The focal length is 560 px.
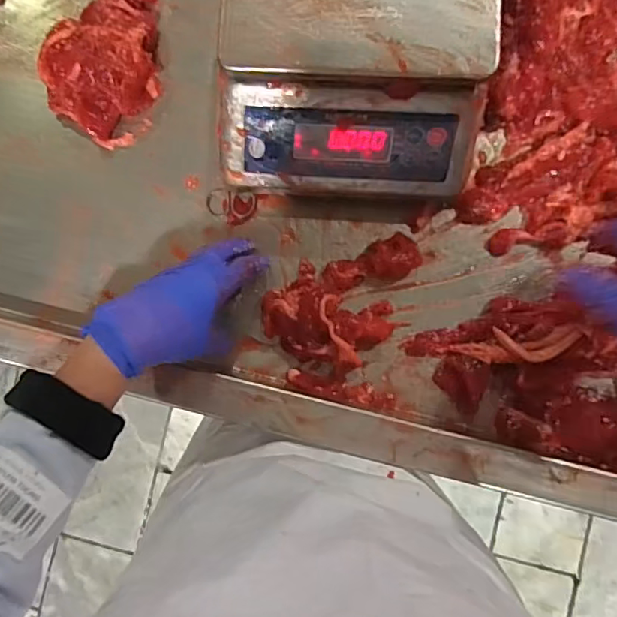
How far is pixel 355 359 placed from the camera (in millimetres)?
527

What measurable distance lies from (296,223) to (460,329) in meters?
0.18

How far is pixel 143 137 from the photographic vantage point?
0.56m

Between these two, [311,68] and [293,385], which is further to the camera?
[293,385]

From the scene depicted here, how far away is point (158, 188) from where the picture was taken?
1.833ft

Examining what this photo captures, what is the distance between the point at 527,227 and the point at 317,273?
20.6cm

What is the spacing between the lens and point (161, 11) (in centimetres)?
56.6

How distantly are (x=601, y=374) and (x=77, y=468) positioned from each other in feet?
1.54

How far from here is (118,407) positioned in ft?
4.40

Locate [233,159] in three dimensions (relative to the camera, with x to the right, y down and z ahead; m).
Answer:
(-0.071, -0.137, 0.508)

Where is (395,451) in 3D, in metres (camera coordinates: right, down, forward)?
(0.074, 0.125, 0.498)

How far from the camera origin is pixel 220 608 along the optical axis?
9.02 inches

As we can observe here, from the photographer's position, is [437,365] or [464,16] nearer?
[464,16]

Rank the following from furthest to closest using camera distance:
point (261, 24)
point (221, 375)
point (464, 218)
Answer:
point (464, 218) → point (221, 375) → point (261, 24)

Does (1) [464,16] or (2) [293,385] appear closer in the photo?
(1) [464,16]

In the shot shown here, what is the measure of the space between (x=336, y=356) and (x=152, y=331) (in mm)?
188

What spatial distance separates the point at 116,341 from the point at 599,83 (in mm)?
488

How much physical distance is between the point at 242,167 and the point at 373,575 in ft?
1.20

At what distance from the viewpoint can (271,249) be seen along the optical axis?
54.7 centimetres

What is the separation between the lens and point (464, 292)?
553 mm

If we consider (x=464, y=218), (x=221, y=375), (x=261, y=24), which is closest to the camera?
(x=261, y=24)

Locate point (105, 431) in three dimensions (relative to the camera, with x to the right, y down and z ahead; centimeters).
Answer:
(-15.0, 9.0, 39.5)

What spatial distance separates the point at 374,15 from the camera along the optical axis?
455mm
